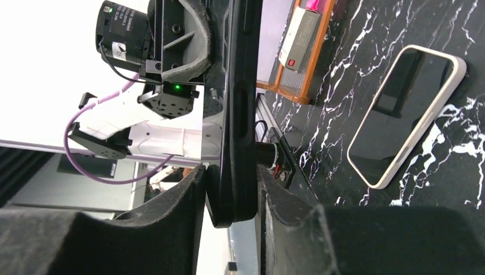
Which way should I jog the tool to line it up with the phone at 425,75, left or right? Right.
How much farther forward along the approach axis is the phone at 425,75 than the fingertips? Approximately 115 mm.
